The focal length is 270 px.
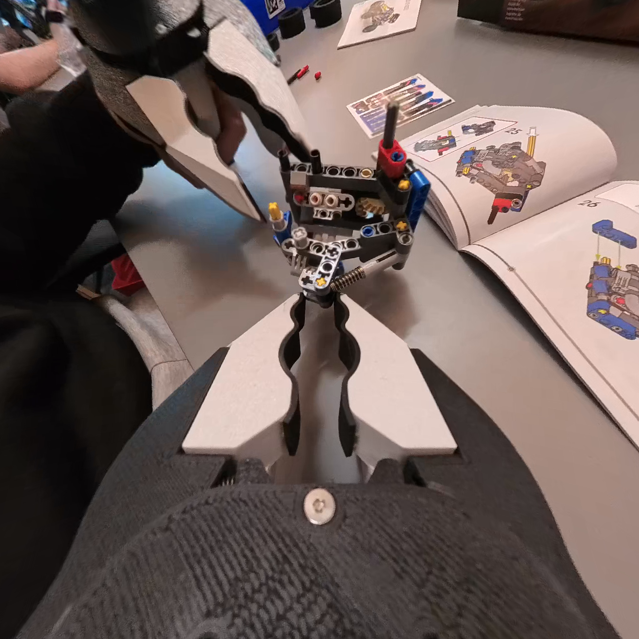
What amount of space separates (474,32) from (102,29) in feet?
1.223

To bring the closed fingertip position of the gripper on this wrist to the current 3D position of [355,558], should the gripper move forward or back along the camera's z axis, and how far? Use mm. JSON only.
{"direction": "back", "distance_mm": 109}

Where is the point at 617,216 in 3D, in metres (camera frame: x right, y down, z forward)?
(0.164, -0.057, 0.148)

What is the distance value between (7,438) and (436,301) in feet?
0.890

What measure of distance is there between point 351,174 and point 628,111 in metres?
0.232

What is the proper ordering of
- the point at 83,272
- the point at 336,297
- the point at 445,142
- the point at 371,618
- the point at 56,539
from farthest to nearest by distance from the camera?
the point at 83,272 > the point at 445,142 > the point at 56,539 > the point at 336,297 > the point at 371,618

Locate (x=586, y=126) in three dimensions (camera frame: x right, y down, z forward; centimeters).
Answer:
(16.7, -12.1, 16.8)

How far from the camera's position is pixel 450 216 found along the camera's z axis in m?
0.172

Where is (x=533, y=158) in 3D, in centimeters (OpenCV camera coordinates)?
(13.5, -10.2, 16.9)

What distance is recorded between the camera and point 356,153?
0.843 feet

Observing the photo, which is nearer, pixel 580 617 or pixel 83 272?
pixel 580 617

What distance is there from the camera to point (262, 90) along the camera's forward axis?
0.156 meters

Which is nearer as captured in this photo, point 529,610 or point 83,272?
point 529,610

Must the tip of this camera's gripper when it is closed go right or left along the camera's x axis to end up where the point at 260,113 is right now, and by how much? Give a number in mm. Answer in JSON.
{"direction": "left", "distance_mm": 36}

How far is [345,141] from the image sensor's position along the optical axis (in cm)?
27.0

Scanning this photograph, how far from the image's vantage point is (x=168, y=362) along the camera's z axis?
250 millimetres

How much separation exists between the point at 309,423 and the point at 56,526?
15.7 centimetres

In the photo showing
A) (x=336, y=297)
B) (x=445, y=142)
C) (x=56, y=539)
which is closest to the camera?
(x=336, y=297)

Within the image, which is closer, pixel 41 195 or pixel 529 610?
pixel 529 610

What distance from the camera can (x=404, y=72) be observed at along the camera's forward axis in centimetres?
30.3

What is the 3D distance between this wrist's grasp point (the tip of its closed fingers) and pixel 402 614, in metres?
0.128

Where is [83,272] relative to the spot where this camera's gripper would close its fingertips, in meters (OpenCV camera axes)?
(-0.306, -0.046, 0.194)

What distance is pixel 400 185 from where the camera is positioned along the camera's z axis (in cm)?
11.6

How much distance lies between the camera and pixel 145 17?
0.150 metres

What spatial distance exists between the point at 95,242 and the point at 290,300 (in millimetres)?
357

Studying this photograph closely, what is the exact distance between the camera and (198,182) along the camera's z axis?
0.527 ft

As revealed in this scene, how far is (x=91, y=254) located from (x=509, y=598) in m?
0.450
